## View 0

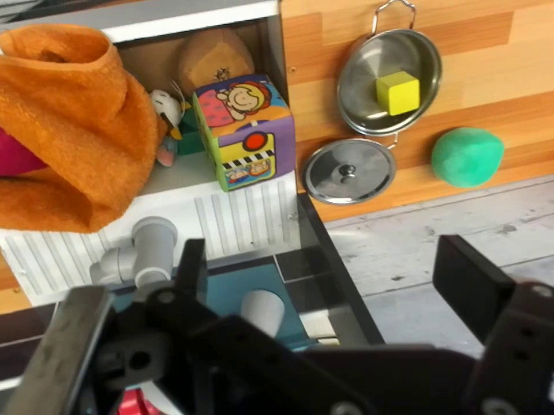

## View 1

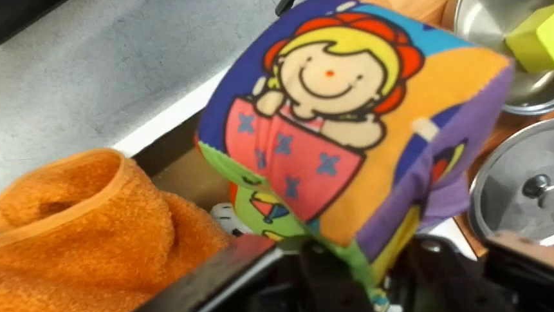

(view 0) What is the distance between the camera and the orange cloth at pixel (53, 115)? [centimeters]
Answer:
It's 36.8 centimeters away.
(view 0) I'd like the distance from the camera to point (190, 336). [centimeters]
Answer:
It's 9.6 centimeters away.
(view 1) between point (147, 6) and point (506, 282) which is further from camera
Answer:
My answer is point (147, 6).
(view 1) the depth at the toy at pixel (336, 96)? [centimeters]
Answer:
Looks like 12.4 centimeters.
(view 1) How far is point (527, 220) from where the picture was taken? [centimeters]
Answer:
It's about 30.1 centimeters away.
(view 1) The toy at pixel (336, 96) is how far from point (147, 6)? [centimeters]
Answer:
Roughly 109.2 centimeters.
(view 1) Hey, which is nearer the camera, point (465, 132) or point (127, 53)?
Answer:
Point (465, 132) is closer to the camera.
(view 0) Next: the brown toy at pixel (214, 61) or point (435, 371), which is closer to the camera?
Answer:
The nearer one is point (435, 371).
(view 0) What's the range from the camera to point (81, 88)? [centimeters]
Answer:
It's about 37.0 centimeters away.
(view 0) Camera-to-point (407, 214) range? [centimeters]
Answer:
It's roughly 50.2 centimeters from the lens.
